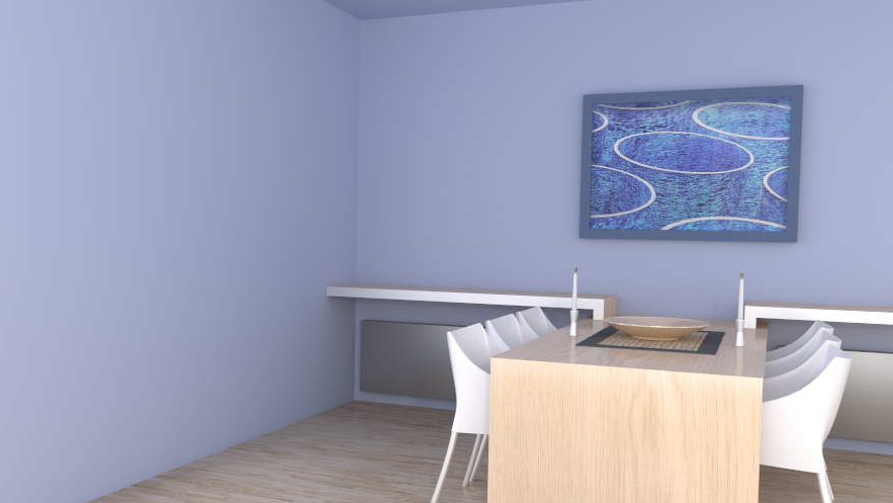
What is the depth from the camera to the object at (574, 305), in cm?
442.4
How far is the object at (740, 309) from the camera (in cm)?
411.5
